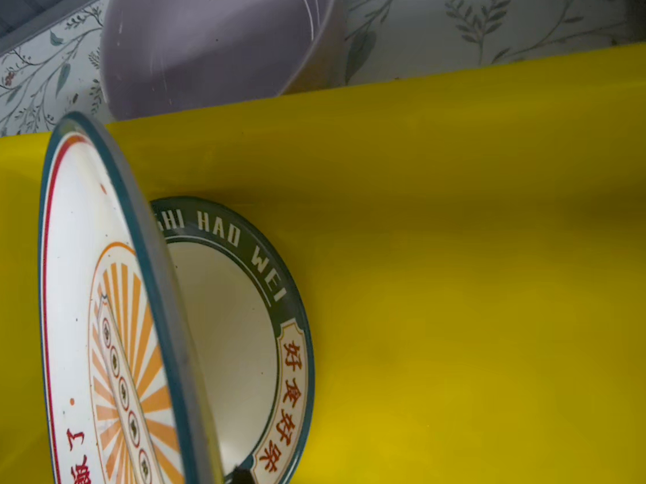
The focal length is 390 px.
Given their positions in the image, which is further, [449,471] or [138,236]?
[449,471]

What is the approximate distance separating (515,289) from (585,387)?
0.147 feet

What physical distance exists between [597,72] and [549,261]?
98 mm

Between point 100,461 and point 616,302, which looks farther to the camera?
point 616,302

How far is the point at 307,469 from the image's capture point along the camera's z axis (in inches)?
8.36

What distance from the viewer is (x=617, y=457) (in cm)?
18.6

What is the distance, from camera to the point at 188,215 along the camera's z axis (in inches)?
9.32

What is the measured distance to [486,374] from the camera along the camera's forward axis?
203 millimetres

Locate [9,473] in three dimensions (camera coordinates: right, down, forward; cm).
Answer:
(-21.0, 14.8, 21.0)

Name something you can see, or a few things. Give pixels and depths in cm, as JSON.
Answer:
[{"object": "sunburst plate", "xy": [120, 365], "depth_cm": 14.6}, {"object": "bin", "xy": [466, 235], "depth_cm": 21.6}]

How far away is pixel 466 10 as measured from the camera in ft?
0.797

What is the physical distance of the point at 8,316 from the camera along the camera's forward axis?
0.213 metres

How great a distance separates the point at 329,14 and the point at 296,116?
0.233 feet

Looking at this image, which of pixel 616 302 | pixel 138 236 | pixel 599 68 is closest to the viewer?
pixel 138 236

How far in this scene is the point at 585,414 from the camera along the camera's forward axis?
0.627 ft

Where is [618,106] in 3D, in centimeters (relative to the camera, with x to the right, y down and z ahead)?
(7.5, -3.3, 13.1)

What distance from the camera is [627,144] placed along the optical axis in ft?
0.498

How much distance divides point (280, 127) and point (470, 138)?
0.214 feet
